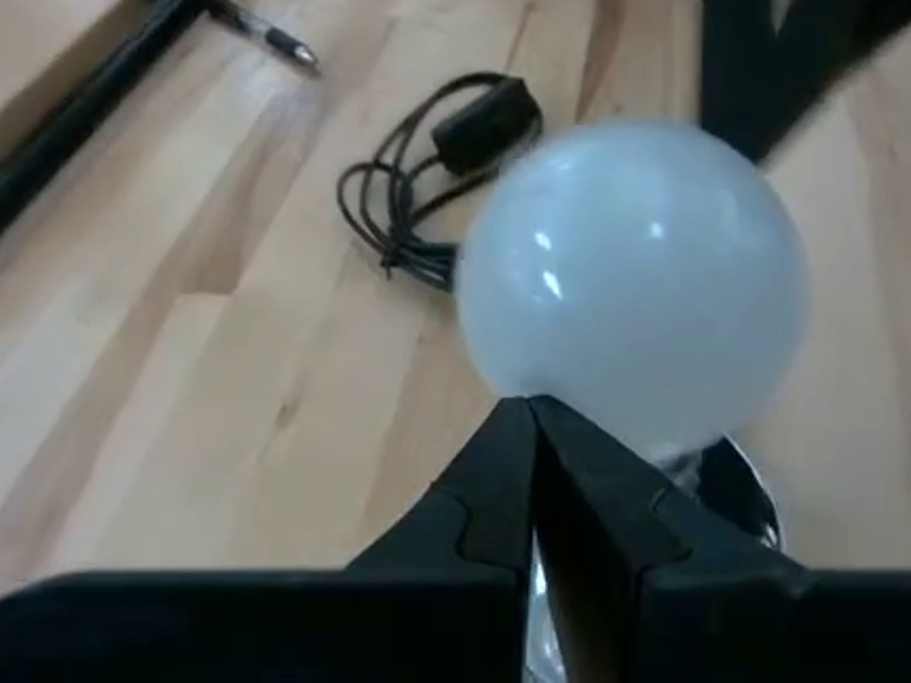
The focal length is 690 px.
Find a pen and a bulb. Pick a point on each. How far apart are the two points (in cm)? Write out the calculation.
Pen: at (237, 17), depth ≈ 47.5 cm
Bulb: at (630, 273), depth ≈ 10.9 cm
Gap in the image plane ≈ 27.3 cm
Depth gap = 47.5 - 10.9 = 36.6 cm
Total distance = √(gap in the image plane² + depth gap²) = √(27.3² + 36.6²) = 45.7 cm
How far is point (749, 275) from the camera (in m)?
0.11
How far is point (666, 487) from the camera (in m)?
0.07
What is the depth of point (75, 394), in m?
0.28
